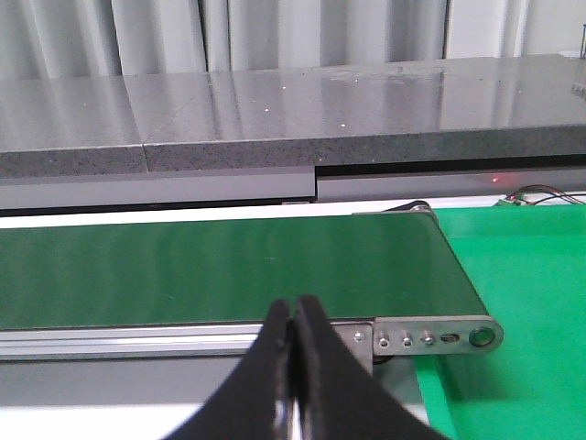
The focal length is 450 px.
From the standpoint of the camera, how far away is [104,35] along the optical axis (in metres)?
1.130

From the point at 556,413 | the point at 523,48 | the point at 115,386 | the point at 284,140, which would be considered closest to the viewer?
the point at 556,413

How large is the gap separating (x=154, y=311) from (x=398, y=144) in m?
0.384

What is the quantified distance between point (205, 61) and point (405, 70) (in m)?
0.504

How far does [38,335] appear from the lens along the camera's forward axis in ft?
1.005

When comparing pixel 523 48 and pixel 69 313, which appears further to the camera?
pixel 523 48

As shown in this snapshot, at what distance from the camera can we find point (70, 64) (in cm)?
118.1

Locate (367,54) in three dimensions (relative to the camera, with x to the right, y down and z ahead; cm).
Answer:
(19.6, -39.1, 114.5)

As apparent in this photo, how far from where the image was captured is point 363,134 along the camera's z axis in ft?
1.905

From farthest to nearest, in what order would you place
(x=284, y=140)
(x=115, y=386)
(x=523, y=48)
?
1. (x=523, y=48)
2. (x=284, y=140)
3. (x=115, y=386)

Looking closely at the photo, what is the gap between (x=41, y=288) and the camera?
348 millimetres

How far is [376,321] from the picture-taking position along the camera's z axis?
0.292 metres

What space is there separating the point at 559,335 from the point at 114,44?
3.793 ft

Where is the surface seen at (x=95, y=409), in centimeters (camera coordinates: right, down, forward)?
(-14.2, 14.5, 33.2)

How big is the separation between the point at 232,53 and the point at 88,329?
95.0cm

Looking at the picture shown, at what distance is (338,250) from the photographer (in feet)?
1.228

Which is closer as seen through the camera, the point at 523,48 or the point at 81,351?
the point at 81,351

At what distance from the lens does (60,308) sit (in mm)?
324

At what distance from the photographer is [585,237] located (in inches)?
19.55

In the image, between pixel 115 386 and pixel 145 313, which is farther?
pixel 115 386

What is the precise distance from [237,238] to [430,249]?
0.540 feet

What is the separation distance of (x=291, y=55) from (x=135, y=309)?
96.5 cm

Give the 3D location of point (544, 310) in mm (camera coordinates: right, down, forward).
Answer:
(219, 87, 392)
